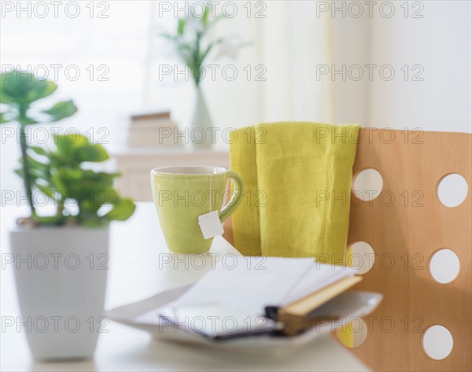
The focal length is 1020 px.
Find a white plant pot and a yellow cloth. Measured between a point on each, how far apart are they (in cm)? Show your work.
White plant pot: at (61, 288), depth ≈ 96.8 cm
Yellow cloth: at (294, 189), depth ≈ 162.7 cm
Difference in the image plane ≈ 27.5 cm
Depth difference = 162.7 − 96.8 = 65.9 cm
Distance = √(difference in the image plane² + depth difference²) = √(27.5² + 65.9²) = 71.4 cm
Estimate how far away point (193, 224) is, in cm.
136.4
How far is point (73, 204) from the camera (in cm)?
98.0
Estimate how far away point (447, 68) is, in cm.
231.7
